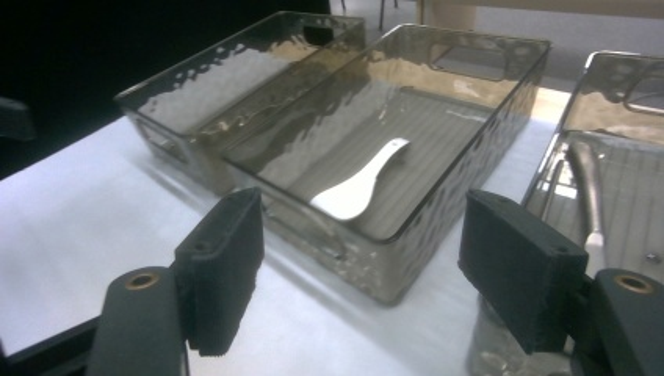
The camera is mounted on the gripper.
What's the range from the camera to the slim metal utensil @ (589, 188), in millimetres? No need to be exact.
That's 267 mm.
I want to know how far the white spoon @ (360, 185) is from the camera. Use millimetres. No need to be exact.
It's 292 mm away.
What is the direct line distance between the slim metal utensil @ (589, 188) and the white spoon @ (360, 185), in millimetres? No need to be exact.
Around 181 mm.
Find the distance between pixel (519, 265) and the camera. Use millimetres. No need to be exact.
Maybe 74 mm.
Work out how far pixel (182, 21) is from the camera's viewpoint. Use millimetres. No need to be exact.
734 mm, roughly.
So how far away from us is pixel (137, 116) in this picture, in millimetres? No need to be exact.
Roughly 338 mm from the viewpoint.
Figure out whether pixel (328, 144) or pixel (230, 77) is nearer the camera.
Pixel (328, 144), by the look of it.
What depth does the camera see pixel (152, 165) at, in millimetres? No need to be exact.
Close to 393 mm.
